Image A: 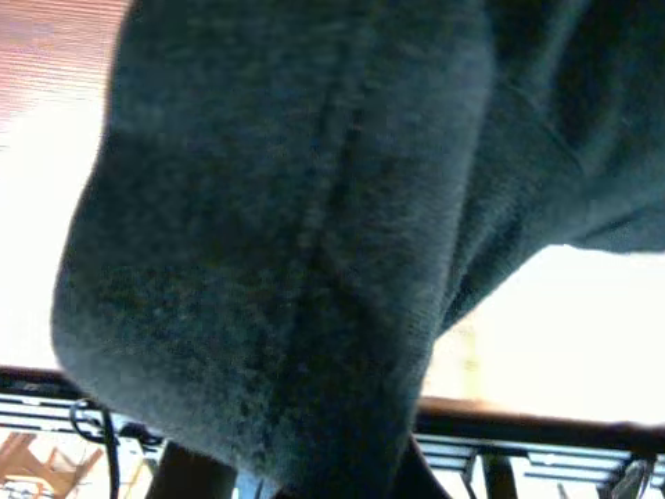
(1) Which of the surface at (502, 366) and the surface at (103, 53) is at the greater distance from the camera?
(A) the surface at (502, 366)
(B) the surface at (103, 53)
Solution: A
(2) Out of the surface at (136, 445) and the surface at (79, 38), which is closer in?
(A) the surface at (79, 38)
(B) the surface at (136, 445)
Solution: A
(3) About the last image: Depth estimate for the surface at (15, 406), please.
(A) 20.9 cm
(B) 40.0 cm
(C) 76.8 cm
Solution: B
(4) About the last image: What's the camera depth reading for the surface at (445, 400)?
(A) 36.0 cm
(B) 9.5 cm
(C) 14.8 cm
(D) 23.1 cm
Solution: A
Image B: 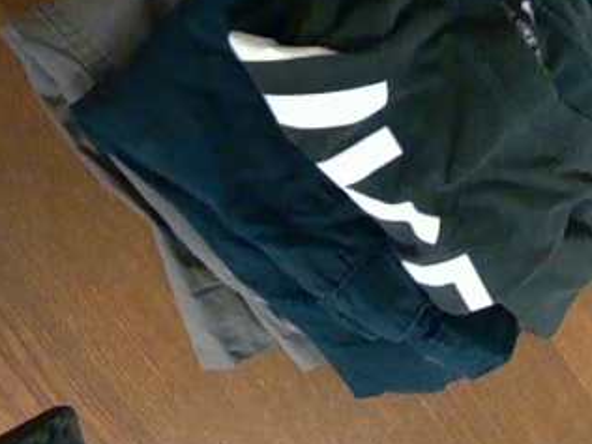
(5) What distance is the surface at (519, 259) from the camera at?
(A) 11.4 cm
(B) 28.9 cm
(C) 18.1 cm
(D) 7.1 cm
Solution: B
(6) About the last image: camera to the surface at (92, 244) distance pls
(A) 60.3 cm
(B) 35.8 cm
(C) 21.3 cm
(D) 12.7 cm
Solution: B
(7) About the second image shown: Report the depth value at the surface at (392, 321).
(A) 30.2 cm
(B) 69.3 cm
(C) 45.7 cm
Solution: A
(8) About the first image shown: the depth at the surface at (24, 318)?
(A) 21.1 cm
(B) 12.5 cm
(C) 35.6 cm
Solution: C
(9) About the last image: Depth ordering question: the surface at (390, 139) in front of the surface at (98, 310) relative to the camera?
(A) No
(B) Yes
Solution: B
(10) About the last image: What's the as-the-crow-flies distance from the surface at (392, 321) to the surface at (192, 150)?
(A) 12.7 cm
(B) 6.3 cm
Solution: A
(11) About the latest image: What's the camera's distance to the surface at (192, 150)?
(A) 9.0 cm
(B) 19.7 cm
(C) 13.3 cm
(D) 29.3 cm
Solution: D
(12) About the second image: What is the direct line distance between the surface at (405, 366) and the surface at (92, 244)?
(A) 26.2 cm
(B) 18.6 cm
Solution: B
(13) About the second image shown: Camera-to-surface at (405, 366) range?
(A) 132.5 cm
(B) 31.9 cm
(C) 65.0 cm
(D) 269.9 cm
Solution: B
